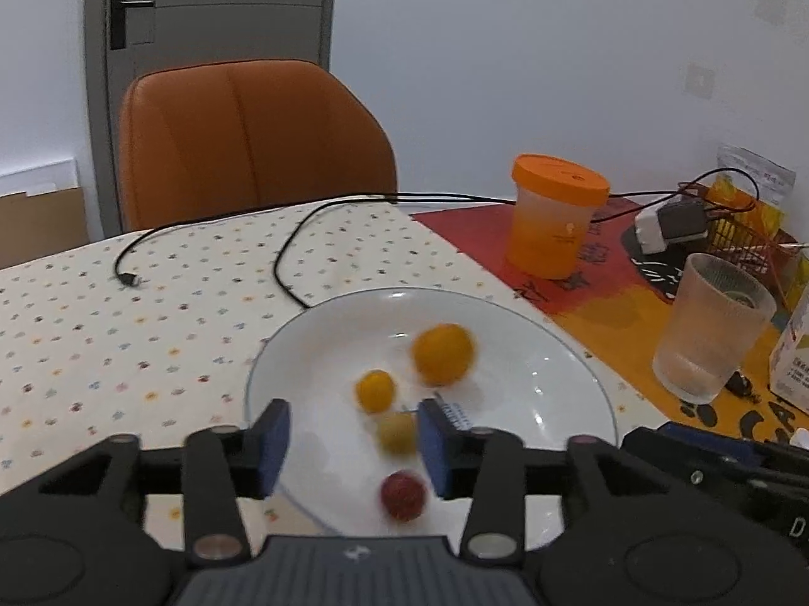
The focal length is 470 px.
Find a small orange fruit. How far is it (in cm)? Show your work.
Position in the image: (376, 388)
Endpoints: (364, 375), (387, 409)
Span in the image = √((387 − 364)² + (409 − 375)²) = 41 px
True span ≈ 2.4 cm
Depth = focal length × true span ÷ span in the image = 470 × 2.4 ÷ 41 = 27.5 cm
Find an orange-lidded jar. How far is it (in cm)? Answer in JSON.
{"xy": [561, 195], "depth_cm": 39.4}
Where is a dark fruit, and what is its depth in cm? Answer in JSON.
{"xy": [404, 493], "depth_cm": 20.8}
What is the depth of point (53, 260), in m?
0.398
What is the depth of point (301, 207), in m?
0.530
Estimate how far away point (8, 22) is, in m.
0.976
